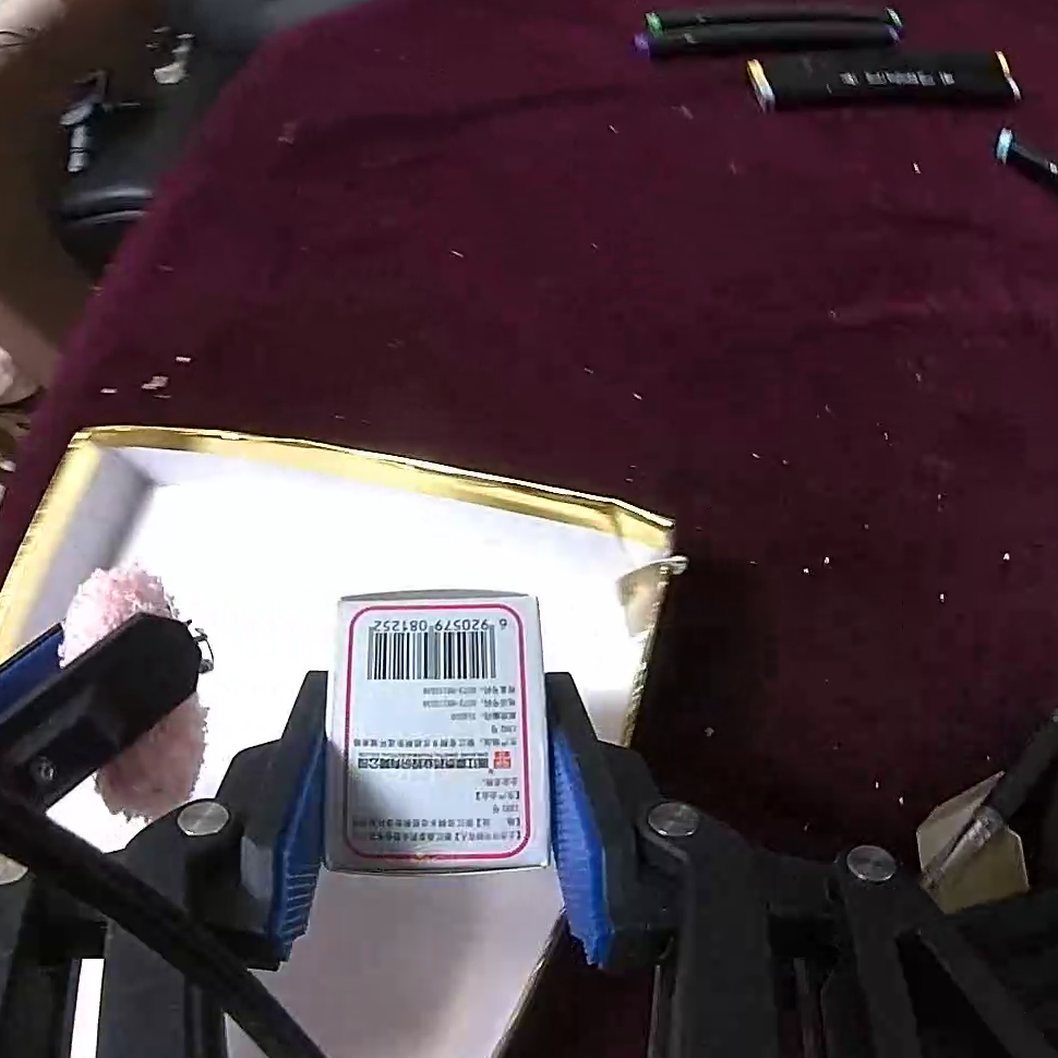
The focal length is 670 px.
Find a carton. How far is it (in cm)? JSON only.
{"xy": [437, 735], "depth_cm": 9.6}
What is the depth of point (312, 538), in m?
0.217
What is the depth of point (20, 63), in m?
0.852
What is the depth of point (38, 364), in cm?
118.1
